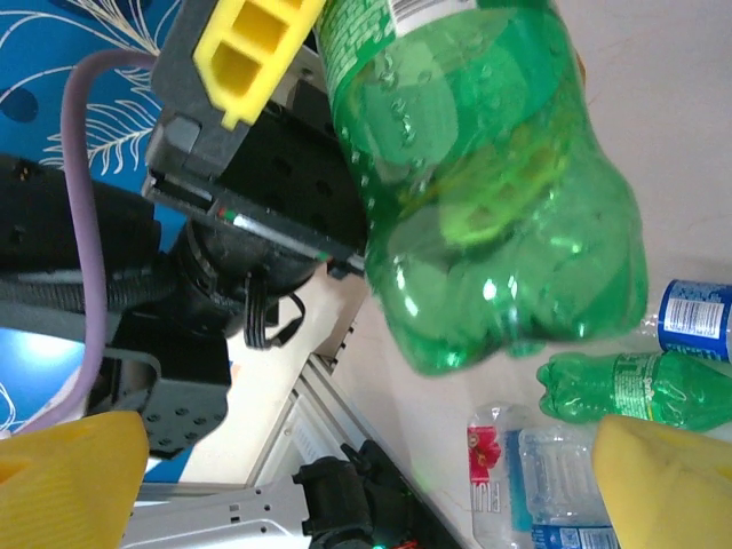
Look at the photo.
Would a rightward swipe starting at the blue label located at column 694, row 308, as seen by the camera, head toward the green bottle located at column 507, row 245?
no
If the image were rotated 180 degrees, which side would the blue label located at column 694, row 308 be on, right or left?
left
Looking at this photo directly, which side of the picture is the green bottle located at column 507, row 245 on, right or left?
right
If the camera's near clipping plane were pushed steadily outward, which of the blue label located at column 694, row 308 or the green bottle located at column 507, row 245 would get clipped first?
the green bottle
